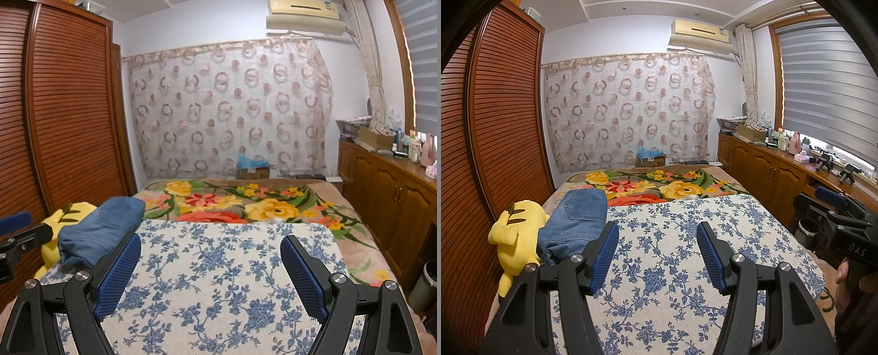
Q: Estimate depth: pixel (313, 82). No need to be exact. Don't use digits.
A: Six feet.
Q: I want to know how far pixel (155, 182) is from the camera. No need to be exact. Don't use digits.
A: Five feet.
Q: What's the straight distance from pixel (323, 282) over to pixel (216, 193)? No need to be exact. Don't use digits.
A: Four feet.
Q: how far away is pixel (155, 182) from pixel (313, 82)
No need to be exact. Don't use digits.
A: Six feet.
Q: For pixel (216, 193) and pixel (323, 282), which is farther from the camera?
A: Pixel (216, 193).
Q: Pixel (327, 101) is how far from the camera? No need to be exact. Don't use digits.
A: Six feet.
